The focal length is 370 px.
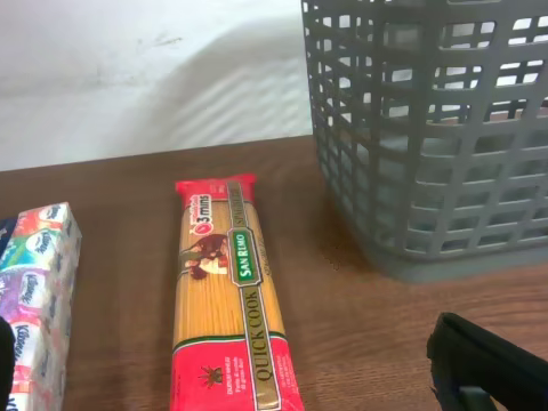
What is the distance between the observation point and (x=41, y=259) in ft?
0.98

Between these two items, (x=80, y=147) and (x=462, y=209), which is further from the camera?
(x=80, y=147)

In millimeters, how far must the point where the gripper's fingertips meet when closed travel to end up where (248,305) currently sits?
200

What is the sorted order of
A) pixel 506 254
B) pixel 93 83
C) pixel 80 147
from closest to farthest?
pixel 506 254, pixel 93 83, pixel 80 147

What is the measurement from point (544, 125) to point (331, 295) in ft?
0.65

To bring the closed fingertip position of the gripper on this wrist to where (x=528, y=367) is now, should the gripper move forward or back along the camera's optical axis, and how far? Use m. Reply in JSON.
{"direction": "back", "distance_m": 0.024}

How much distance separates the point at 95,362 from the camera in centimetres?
28.1

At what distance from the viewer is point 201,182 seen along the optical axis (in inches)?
17.85

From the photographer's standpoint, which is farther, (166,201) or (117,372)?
(166,201)

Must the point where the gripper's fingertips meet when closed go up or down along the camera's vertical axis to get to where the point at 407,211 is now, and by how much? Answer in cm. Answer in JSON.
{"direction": "up", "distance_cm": 2.9}

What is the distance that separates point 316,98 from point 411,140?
0.16 metres

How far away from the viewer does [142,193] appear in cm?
49.7

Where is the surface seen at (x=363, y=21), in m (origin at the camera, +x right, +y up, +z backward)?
(0.058, 0.120, -0.246)

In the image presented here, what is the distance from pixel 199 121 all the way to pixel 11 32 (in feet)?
0.94

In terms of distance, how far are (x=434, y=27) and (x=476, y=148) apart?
0.321 feet

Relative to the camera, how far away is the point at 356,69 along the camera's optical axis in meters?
0.27

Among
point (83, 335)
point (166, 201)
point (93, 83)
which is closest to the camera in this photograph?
point (83, 335)

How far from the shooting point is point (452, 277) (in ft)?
1.14

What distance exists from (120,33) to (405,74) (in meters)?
0.43

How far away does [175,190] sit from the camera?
19.78 inches

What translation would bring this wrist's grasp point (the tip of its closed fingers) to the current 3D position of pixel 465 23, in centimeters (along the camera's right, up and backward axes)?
(10.8, 12.8, -10.5)

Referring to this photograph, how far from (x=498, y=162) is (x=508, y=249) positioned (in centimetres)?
11.4

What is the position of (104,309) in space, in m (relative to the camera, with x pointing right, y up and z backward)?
(-0.155, -0.096, -0.326)

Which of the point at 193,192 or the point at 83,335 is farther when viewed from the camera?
the point at 193,192

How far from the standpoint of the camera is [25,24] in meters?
0.48

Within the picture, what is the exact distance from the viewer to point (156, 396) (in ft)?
0.85

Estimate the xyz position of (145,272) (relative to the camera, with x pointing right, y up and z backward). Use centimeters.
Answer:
(-13.0, -6.8, -36.5)
